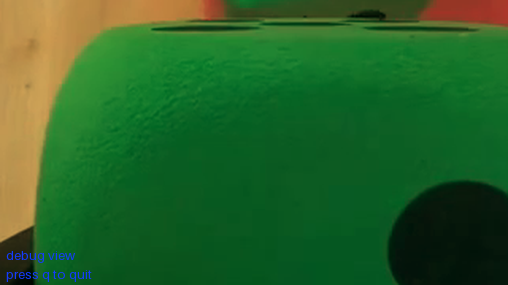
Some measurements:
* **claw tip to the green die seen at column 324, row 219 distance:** 4.7cm
